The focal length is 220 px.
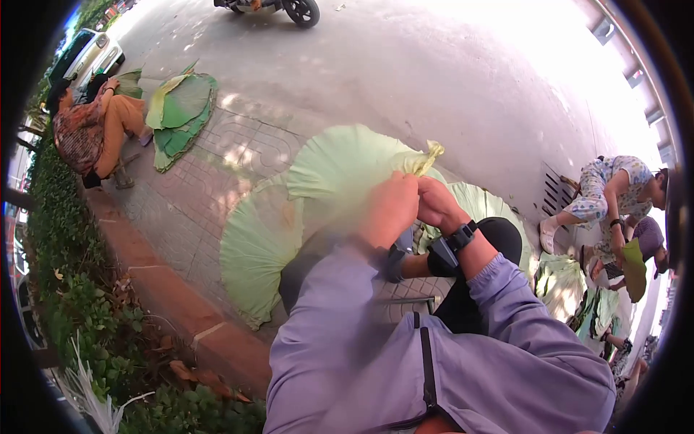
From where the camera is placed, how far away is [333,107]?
102.5cm

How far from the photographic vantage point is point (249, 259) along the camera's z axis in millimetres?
857

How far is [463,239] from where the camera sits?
1.207 ft

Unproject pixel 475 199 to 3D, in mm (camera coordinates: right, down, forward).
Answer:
(569, -82, 843)

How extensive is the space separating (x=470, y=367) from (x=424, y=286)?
667 mm

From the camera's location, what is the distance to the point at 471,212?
810 millimetres

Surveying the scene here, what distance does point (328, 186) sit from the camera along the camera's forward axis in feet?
2.99

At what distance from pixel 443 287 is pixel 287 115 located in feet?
3.46

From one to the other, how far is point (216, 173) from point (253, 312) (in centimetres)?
66.6

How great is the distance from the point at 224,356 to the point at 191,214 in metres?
0.69

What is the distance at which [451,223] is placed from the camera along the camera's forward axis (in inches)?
15.41

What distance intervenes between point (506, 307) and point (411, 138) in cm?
90.8

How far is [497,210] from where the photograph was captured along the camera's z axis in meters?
0.82

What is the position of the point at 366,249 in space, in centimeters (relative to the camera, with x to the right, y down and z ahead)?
(3.3, 4.5, 32.7)

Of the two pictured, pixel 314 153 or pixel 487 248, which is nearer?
pixel 487 248

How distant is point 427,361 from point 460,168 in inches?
39.07

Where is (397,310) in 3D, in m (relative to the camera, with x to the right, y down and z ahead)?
(0.213, 0.370, 0.828)

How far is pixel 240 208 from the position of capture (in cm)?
89.0

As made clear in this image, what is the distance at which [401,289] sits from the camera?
0.86m
